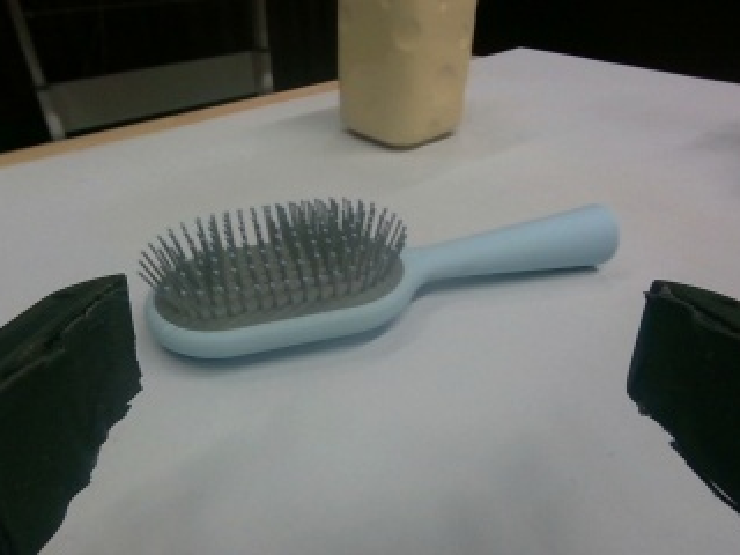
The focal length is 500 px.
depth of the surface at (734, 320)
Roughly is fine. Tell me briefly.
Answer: Maybe 3 inches.
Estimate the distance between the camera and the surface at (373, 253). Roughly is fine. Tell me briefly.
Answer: Close to 9 inches.
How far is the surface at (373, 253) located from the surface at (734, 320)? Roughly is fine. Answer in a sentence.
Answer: I'd say 6 inches.
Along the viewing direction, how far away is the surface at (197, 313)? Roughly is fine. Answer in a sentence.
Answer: The depth is 8 inches.
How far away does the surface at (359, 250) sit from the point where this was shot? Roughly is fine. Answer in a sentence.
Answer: It's about 9 inches away.
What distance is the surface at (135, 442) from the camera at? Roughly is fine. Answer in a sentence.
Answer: I'd estimate 7 inches.
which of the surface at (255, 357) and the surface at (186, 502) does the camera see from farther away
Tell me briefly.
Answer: Looks like the surface at (255, 357).
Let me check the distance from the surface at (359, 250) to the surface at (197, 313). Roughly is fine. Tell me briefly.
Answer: approx 3 inches
